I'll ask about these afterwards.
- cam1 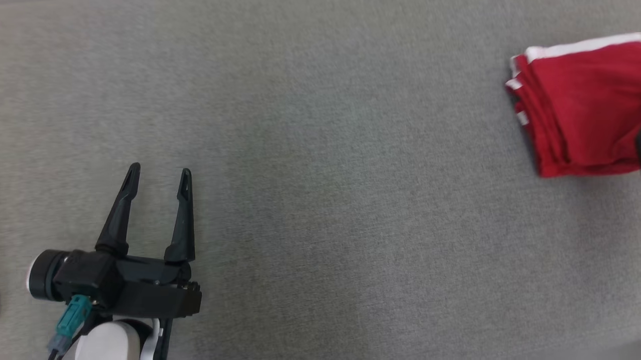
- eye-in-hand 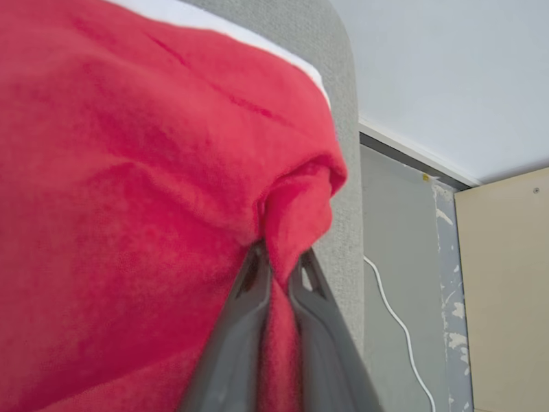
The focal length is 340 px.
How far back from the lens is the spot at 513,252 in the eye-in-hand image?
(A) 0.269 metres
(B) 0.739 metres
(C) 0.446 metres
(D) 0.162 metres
(B)
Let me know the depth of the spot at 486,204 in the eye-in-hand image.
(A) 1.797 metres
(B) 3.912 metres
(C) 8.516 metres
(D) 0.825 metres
(D)
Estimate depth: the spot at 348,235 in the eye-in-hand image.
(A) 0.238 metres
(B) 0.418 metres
(A)
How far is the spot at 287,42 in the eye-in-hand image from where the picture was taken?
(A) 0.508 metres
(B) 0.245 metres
(B)
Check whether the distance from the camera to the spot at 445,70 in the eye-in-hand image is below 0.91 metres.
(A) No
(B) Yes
(B)
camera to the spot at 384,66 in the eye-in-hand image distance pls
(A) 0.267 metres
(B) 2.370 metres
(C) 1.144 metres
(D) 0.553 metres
(D)
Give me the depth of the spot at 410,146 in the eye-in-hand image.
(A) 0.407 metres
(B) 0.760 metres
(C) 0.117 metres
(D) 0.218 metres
(B)
